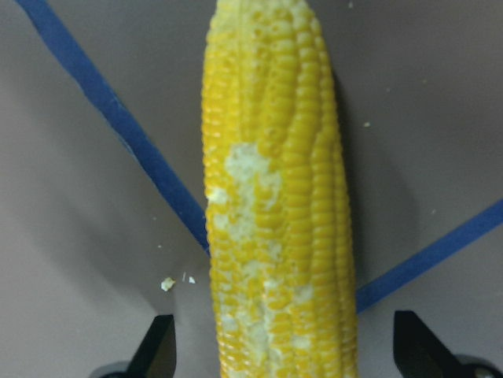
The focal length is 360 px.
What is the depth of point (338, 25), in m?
0.14
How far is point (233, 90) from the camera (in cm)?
10.5
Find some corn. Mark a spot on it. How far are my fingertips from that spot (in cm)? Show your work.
Where the fingertips would meet: at (281, 321), depth ~ 16.0 cm
Corn: at (275, 197), depth ~ 10.6 cm
Forward = object depth - fingertip depth = 10.6 - 16.0 = -5.4 cm
Right of the fingertips ~ -0.6 cm
Down from the fingertips ~ -5.5 cm
Distance = sqrt(forward**2 + right**2 + down**2) = sqrt((-5.4)**2 + (-0.6)**2 + (-5.5)**2) = 7.7 cm
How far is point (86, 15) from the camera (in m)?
0.14
